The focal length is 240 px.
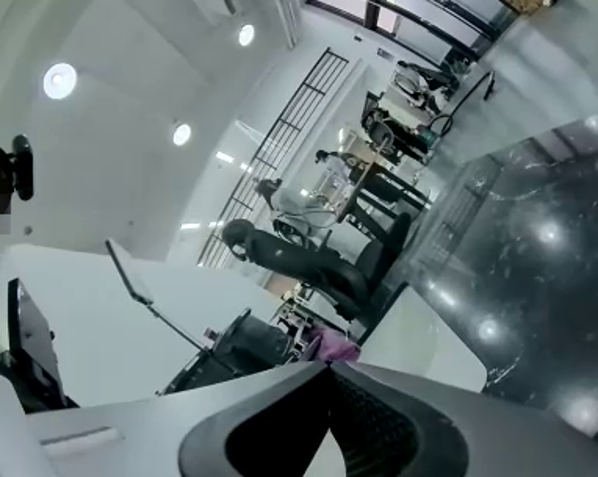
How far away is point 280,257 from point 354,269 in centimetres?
32.3

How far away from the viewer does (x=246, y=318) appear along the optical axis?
2.240 m

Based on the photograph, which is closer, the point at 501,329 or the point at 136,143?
the point at 501,329

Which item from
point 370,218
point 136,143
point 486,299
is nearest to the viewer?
point 486,299

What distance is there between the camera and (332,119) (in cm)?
561.1

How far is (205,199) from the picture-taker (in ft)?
20.719

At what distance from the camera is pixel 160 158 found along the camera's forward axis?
5.077 metres

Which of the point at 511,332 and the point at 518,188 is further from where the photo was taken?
the point at 518,188

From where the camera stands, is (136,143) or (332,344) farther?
(136,143)

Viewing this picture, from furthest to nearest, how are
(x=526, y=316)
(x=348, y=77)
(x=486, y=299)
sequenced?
(x=348, y=77) → (x=486, y=299) → (x=526, y=316)

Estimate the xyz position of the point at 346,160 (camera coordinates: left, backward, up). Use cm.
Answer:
(-76.0, -371.7, 128.4)

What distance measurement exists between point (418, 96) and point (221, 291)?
568.8cm

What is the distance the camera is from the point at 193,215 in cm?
629.6

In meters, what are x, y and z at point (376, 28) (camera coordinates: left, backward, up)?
(-1.558, -4.074, 4.651)

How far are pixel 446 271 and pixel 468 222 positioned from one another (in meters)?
0.087

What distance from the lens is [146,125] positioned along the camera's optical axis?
172.77 inches

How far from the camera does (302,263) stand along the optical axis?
3.357ft

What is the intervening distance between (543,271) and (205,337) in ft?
8.542

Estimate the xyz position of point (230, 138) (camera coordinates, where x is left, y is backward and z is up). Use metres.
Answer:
(1.870, -6.146, 2.697)

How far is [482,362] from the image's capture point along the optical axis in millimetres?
155

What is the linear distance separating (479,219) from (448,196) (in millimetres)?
183

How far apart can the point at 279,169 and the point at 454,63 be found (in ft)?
15.658

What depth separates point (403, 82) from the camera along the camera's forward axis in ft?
15.019
